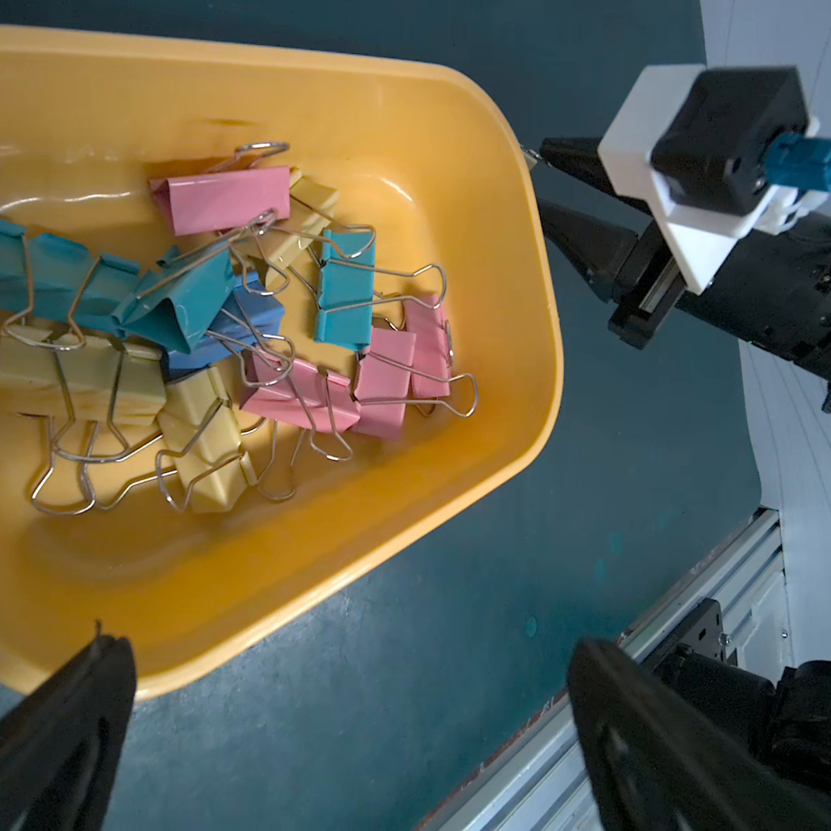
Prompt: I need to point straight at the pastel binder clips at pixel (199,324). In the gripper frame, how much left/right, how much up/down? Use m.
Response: Move 0.053 meters to the left and 0.039 meters up.

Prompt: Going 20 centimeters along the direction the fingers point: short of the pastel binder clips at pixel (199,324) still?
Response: No.

